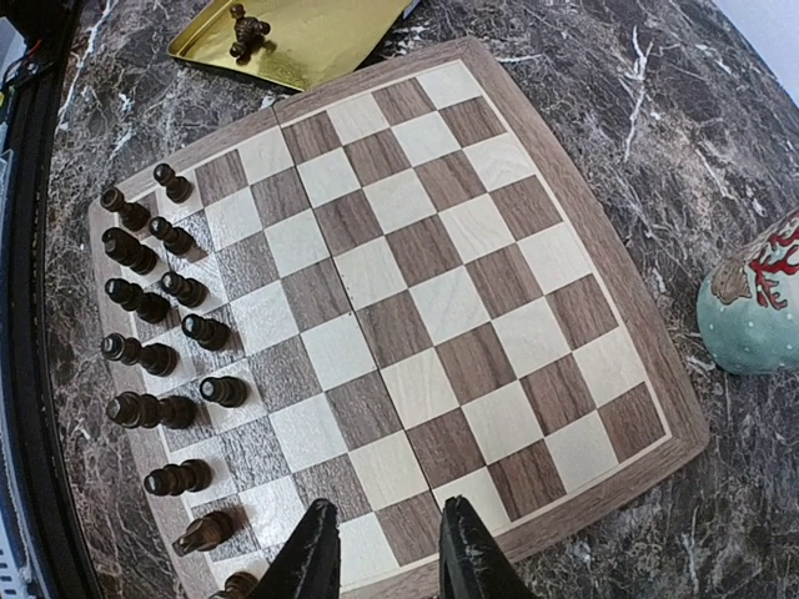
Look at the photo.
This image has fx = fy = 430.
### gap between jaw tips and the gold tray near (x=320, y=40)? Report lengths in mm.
Approx. 324 mm.

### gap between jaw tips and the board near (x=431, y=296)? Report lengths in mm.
Approx. 125 mm.

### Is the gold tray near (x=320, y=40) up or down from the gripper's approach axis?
Up.

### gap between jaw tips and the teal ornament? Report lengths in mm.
Approx. 206 mm.

